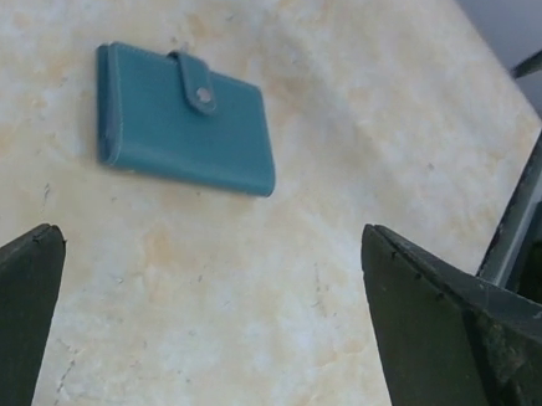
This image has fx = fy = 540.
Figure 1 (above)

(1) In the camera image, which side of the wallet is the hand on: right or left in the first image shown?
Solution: right
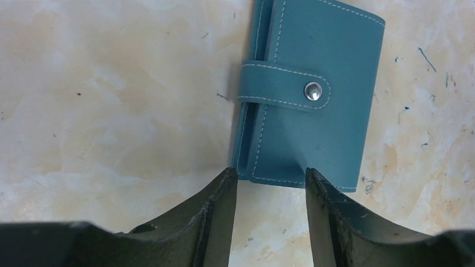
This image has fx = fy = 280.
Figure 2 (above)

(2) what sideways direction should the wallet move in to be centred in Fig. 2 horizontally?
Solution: left
